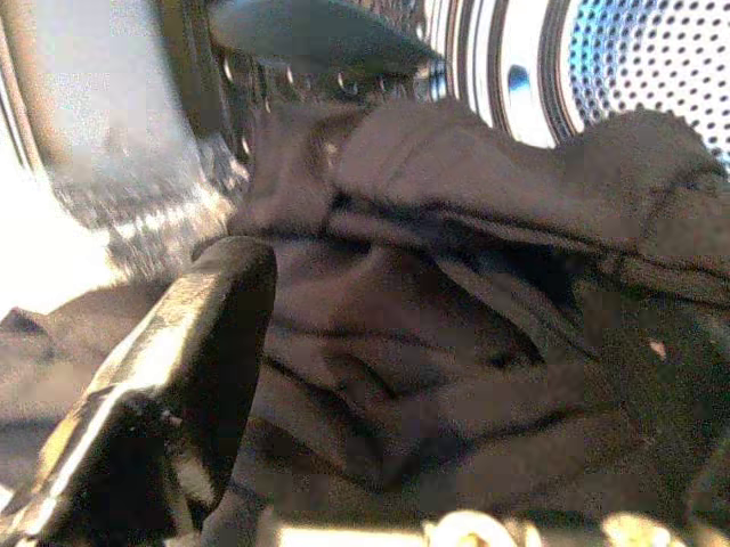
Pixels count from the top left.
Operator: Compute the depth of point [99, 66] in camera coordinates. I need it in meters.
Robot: 0.221
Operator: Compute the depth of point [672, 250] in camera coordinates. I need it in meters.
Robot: 0.071
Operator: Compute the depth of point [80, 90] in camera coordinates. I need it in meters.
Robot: 0.213
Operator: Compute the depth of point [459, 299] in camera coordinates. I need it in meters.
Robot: 0.118
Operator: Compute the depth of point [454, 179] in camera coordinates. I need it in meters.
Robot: 0.097
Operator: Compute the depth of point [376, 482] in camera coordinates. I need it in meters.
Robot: 0.098
